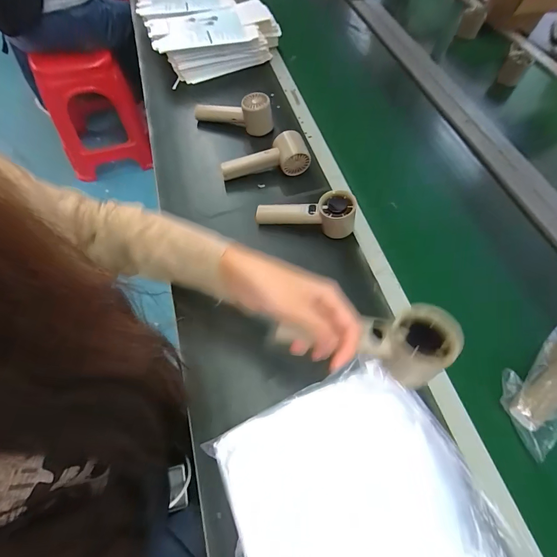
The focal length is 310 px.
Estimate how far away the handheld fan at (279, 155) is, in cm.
56.4
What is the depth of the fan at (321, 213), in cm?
50.7
